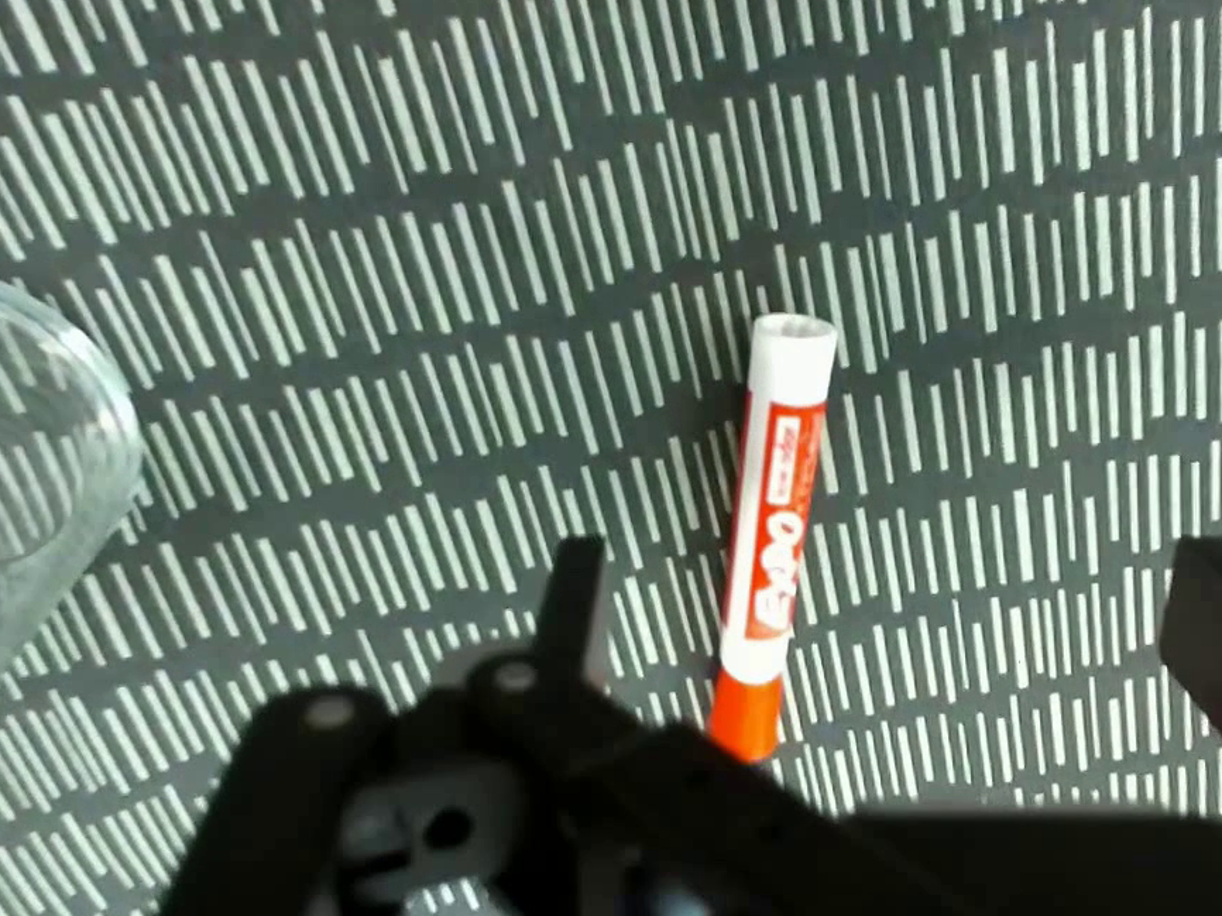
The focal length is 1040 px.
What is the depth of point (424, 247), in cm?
22.4
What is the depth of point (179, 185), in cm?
21.4
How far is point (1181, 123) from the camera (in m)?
0.226
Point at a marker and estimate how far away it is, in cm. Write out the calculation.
Position in the image: (779, 539)
Edges: (733, 534), (803, 542)
Apparent size = √((803 - 733)² + (542 - 534)²) = 70 px
Actual size ≈ 1.6 cm
Depth = focal length · actual size / apparent size = 1040 · 1.6 / 70 = 23.8 cm
